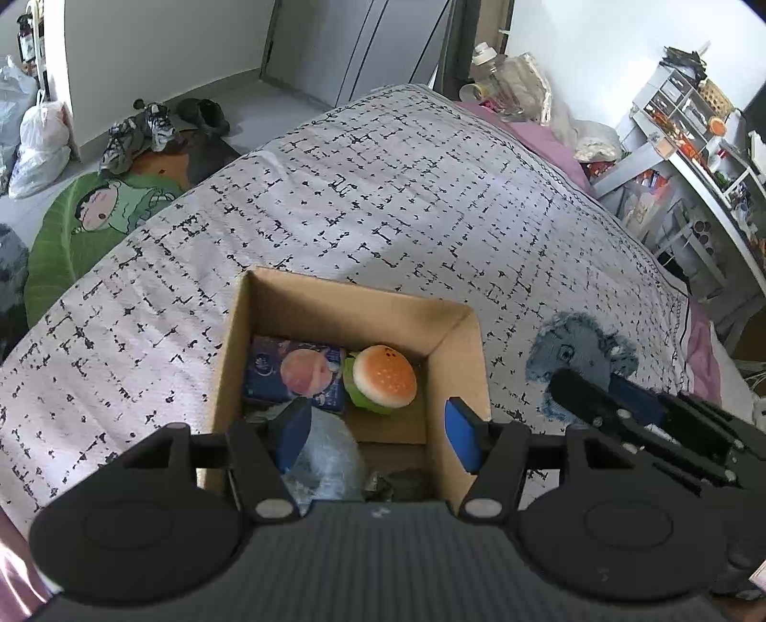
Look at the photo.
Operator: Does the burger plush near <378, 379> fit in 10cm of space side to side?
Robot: yep
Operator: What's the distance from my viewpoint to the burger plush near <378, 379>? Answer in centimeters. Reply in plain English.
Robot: Seen from the camera, the burger plush near <378, 379> lies at a depth of 23.9cm.
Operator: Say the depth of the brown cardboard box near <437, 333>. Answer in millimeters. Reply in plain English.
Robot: The range from the camera to the brown cardboard box near <437, 333> is 256mm.
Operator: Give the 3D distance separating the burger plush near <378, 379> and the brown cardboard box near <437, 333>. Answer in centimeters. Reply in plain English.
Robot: Going straight from the burger plush near <378, 379> to the brown cardboard box near <437, 333> covers 5.5cm.
